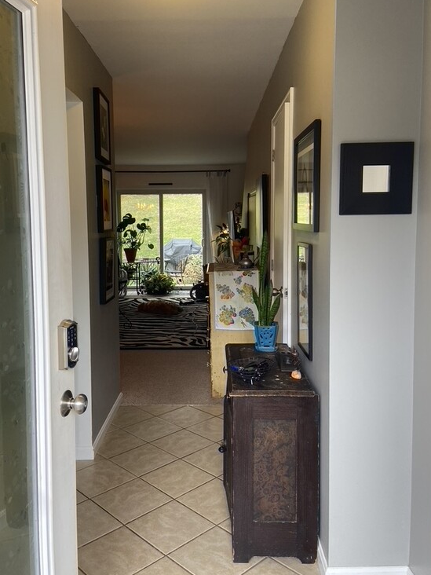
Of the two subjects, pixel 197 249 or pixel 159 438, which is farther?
pixel 197 249

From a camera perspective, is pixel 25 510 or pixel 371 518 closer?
pixel 25 510

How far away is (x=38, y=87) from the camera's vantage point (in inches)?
45.6

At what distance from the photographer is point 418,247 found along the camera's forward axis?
1.77 m

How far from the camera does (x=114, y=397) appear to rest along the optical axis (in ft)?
11.7

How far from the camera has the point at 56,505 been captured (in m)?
1.30

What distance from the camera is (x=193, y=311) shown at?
7.84 m

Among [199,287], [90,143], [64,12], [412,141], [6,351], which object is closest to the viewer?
[6,351]

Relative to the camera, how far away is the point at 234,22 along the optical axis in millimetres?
2534

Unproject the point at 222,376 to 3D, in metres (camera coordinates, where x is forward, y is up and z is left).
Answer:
(3.89, -0.70, -0.05)

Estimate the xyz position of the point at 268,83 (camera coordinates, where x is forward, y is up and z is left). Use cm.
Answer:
(363, 152, -40)

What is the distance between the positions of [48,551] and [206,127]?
15.8 ft

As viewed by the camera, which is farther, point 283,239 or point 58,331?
point 283,239

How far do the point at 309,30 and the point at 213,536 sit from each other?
2.28m

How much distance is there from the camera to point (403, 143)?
67.9 inches

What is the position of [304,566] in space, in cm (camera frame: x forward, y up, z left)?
(203, -112, -35)

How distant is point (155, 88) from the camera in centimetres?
374

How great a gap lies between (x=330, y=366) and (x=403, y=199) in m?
0.66

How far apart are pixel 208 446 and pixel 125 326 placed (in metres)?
3.85

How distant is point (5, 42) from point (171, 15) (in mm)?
1575

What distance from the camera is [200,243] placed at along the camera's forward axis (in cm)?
946

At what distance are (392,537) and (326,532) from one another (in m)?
0.24

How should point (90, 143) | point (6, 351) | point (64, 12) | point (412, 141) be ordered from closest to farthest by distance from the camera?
point (6, 351) → point (412, 141) → point (64, 12) → point (90, 143)
